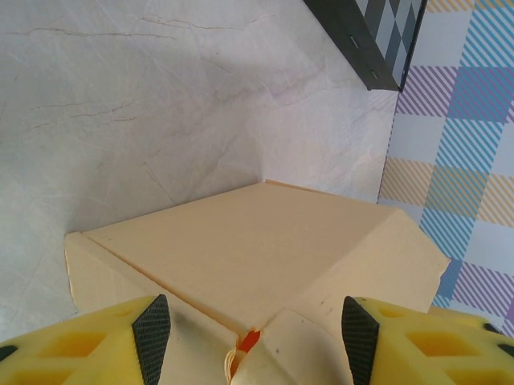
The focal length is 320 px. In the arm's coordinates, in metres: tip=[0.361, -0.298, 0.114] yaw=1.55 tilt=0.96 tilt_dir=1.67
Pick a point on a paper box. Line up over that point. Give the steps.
Paper box: at (267, 257)
Where the gripper would land: (242, 306)
Gap right in the picture ~ 0.032 m
Gap up in the picture ~ -0.003 m
Picture right, in the arm's axes = (cos(yaw), sin(yaw)) = (cos(1.55), sin(1.55)) = (0.021, 1.000)
Picture up, in the arm's axes = (-sin(yaw), cos(yaw)) = (-1.000, 0.021)
Move = gap right * picture right + gap up * picture up = 0.032 * (0.021, 1.000) + (-0.003) * (-1.000, 0.021) = (0.004, 0.032) m
Goal = tip + move = (0.361, -0.298) + (0.004, 0.032) = (0.365, -0.266) m
Distance to move = sqrt(0.004**2 + 0.032**2) = 0.032 m
Lined up before the move (within 0.02 m)? 0.032 >= 0.02, so no
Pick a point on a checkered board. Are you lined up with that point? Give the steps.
Checkered board: at (373, 32)
Where the gripper would land: (242, 306)
Gap right in the picture ~ 0.246 m
Gap up in the picture ~ 0.100 m
Picture right, in the arm's axes = (cos(yaw), sin(yaw)) = (cos(1.55), sin(1.55)) = (0.021, 1.000)
Picture up, in the arm's axes = (-sin(yaw), cos(yaw)) = (-1.000, 0.021)
Move = gap right * picture right + gap up * picture up = 0.246 * (0.021, 1.000) + 0.100 * (-1.000, 0.021) = (-0.095, 0.248) m
Goal = tip + move = (0.361, -0.298) + (-0.095, 0.248) = (0.266, -0.050) m
Distance to move = sqrt((-0.095)**2 + 0.248**2) = 0.266 m
Lined up (within 0.02 m)? 0.266 >= 0.02, so no
